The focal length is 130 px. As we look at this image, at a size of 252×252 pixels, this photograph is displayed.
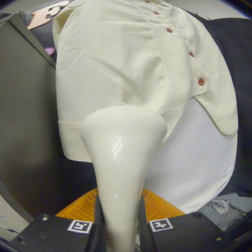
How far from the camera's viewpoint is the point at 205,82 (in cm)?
23.4

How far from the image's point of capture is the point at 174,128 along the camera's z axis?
212 mm

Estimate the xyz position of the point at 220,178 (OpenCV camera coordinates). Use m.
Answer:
(0.238, 0.146, 0.239)

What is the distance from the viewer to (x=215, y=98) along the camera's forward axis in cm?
24.6

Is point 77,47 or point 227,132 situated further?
point 227,132

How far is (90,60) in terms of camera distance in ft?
0.58

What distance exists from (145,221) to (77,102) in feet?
0.60

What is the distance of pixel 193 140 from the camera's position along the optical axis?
224 millimetres

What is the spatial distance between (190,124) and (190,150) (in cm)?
5.5

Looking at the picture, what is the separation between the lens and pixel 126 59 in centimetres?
19.0

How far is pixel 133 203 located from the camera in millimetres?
97

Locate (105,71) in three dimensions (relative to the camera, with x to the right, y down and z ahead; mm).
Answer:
(-31, -96, 183)

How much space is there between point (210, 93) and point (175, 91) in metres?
0.12

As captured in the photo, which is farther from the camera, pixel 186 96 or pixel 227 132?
pixel 227 132

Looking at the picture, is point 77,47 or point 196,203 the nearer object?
point 77,47

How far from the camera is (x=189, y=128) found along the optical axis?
0.22m

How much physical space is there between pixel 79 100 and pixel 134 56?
124 mm

